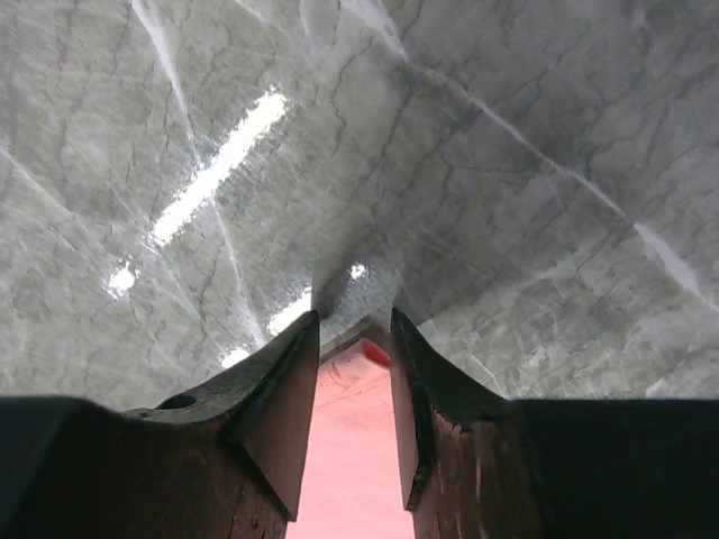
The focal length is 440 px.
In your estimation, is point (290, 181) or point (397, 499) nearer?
point (290, 181)

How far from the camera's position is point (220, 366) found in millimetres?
171

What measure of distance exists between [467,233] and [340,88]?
54 mm

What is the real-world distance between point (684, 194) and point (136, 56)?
0.486 feet

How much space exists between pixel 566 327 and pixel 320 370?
0.280ft

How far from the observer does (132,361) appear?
0.574ft

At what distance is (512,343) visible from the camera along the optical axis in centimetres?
15.1

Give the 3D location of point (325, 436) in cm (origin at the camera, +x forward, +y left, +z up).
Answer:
(18.5, 1.8, -7.1)

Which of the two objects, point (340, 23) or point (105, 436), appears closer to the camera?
point (105, 436)

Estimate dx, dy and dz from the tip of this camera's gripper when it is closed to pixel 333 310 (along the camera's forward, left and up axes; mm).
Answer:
(1, 7, 4)

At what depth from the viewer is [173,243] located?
0.465 ft

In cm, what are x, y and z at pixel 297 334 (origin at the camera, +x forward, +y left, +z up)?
(12.0, 1.9, -1.8)

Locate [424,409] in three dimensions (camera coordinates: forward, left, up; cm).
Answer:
(7.4, -0.9, -2.4)

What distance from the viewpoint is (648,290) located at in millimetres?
134

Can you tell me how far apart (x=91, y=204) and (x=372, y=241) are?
0.089 m

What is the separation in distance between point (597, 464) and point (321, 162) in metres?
0.105

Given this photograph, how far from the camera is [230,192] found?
130mm

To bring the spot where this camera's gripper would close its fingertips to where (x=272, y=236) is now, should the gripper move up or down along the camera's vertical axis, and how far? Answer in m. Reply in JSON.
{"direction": "up", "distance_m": 0.028}

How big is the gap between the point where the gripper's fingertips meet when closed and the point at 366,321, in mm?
5

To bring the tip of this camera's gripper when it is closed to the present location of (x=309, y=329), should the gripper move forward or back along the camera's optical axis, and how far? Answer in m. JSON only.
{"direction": "back", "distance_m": 0.018}

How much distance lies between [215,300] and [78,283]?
0.050 metres

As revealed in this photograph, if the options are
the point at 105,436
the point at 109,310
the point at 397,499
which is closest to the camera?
the point at 105,436

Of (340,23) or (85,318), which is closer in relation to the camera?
(340,23)

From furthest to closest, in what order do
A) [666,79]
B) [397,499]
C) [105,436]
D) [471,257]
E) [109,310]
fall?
[397,499] → [109,310] → [471,257] → [666,79] → [105,436]

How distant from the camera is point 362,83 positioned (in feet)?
0.361

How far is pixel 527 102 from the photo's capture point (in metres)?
0.109

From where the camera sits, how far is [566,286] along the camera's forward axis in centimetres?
13.6
